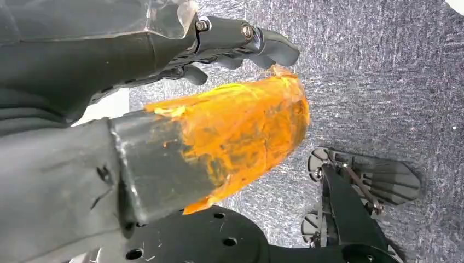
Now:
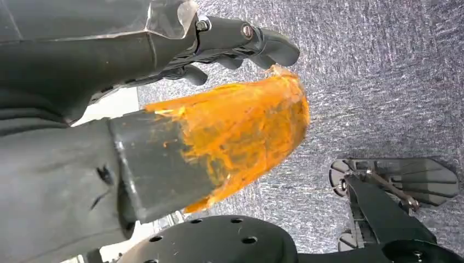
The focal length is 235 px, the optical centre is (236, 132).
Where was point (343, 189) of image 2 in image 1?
[318, 176]
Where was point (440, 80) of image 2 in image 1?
[433, 92]
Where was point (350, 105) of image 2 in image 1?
[343, 98]
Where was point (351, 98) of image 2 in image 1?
[345, 91]
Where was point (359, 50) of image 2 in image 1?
[366, 44]
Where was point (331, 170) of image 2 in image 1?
[311, 156]
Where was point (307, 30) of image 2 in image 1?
[319, 10]
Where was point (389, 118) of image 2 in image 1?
[376, 118]
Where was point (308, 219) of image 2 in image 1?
[280, 195]
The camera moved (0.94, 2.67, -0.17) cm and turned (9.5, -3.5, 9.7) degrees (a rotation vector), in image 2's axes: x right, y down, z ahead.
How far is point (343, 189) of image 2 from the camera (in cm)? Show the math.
Same point in image 1: (318, 176)
Lens distortion: small
With the camera's turn undone = (318, 176) rotated by (-9.5, 3.5, -9.7) degrees = (348, 202)
Disparity in y = 202 - 189 = 13 px
Pixels from centre = 202 - 132 = 70 px
Depth = (focal length * move down - pixels from centre * move ahead) / disparity = (235 * 2.67 - 70 * (-0.17)) / 13 = (627.45 - (-11.9)) / 13 = 639.35 / 13 = 49.2 cm
